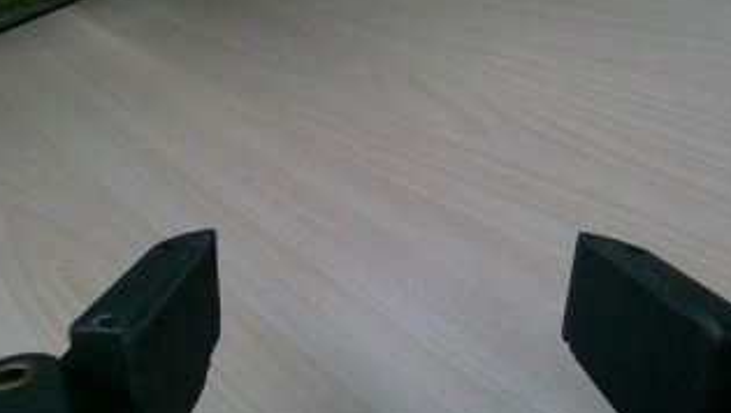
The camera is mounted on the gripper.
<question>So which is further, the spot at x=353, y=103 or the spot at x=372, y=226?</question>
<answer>The spot at x=353, y=103.</answer>
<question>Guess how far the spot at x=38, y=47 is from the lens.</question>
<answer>0.333m.</answer>
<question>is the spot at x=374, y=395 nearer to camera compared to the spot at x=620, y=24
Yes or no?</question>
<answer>Yes.</answer>
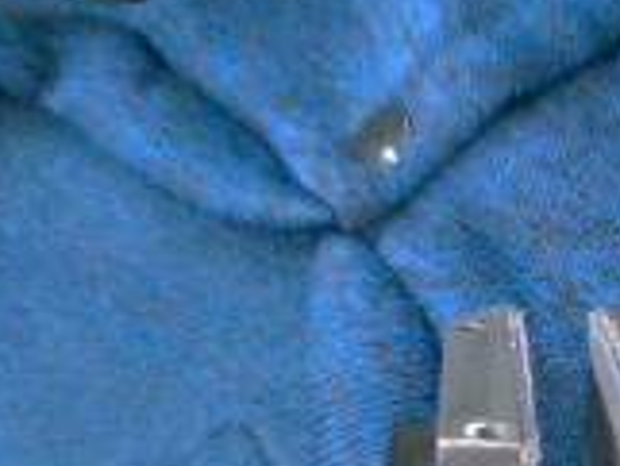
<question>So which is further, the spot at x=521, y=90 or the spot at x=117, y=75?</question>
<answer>The spot at x=117, y=75.</answer>
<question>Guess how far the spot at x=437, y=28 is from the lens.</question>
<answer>0.141m.</answer>
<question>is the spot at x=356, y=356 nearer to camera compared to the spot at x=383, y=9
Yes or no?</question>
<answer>Yes.</answer>
